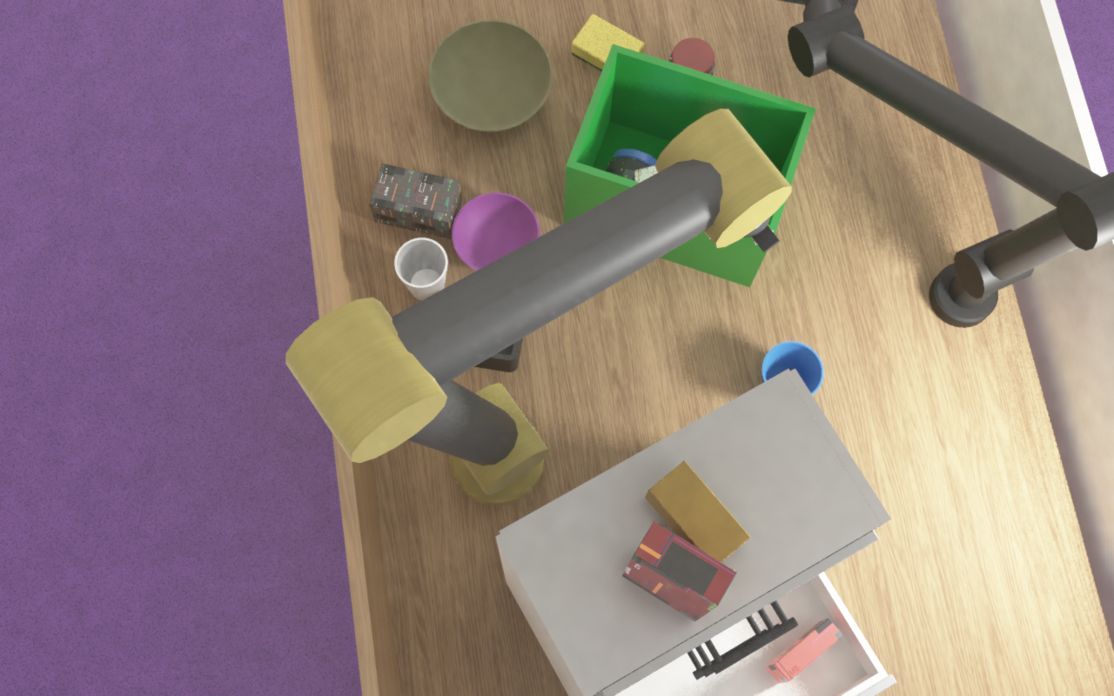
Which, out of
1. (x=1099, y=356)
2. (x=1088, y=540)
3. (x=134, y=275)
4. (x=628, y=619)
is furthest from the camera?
(x=134, y=275)

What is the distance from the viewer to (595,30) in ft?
6.665

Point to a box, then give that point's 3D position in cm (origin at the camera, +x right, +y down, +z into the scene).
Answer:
(803,651), at (31.2, 38.4, 162.6)

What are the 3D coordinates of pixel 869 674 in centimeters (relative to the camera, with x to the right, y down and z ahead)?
(40.7, 42.5, 167.2)

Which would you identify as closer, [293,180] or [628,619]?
[628,619]

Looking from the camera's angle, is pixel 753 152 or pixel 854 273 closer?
pixel 753 152

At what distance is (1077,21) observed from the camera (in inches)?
122.02

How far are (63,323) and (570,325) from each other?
1.448 metres

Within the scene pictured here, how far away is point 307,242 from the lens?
2.915 m

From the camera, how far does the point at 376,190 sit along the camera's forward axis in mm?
1911

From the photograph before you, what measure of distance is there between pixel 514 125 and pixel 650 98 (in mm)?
212

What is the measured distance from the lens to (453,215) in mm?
1935

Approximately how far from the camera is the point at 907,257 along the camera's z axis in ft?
6.454

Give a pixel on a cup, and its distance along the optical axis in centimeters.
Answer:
[422,267], 194.2 centimeters

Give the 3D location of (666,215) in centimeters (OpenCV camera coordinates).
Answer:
(11.2, -13.6, 131.6)

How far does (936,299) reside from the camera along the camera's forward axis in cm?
191.6

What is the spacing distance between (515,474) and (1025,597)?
0.751 meters

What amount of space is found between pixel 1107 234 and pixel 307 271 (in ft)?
6.107

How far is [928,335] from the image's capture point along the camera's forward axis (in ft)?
6.340
